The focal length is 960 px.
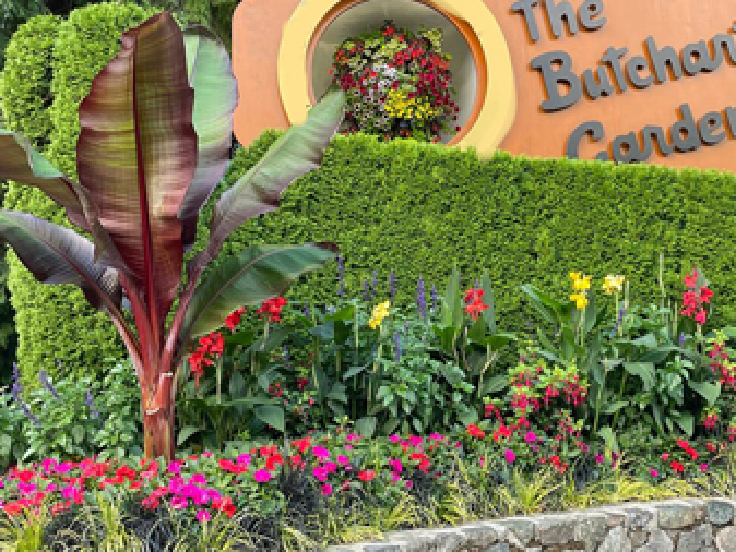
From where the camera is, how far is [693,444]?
5.96 metres

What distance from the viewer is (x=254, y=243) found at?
19.3 ft

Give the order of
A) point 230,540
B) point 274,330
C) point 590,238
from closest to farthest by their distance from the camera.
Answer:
point 230,540 → point 274,330 → point 590,238

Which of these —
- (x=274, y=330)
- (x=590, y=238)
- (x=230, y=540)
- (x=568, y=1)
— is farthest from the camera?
(x=568, y=1)

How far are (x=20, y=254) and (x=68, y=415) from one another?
36.5 inches

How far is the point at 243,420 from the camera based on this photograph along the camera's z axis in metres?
5.34

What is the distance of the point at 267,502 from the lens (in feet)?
14.9

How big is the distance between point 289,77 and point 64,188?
3.66 m

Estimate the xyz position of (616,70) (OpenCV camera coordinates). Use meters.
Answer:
(2.27, -1.87, 8.45)

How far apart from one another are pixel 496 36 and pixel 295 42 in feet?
5.61

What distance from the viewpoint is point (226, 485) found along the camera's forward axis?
450 cm

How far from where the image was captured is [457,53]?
27.4ft

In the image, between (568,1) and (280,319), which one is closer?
(280,319)

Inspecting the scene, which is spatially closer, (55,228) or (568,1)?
(55,228)

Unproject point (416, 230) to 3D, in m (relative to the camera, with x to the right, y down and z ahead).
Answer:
(0.32, -0.30, 6.25)

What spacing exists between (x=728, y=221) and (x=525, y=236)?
168 centimetres

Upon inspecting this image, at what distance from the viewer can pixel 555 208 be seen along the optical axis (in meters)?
6.60

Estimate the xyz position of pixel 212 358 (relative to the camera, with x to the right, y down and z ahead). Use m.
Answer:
(-0.82, 0.43, 5.23)

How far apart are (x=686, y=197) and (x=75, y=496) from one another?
468 cm

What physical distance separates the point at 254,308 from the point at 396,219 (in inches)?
45.1

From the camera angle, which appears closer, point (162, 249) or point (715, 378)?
point (162, 249)

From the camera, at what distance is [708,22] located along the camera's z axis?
8511 mm

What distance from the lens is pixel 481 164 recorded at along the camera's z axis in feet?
21.2
